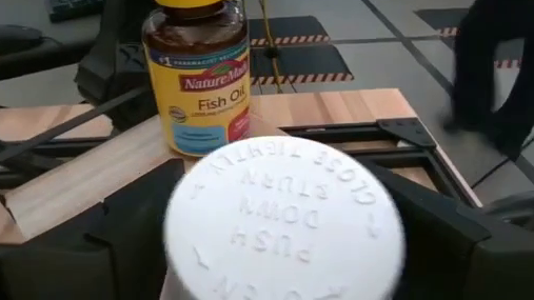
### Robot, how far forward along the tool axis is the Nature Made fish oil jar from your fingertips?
Only counting the approach direction, the Nature Made fish oil jar is forward of the fingertip plane by 11.3 cm.

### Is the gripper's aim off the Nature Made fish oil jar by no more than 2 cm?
no

